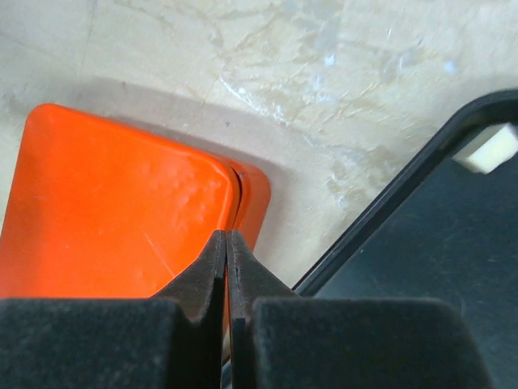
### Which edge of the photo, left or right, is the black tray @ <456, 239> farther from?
Left.

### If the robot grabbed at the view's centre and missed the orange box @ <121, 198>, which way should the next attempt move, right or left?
Left.

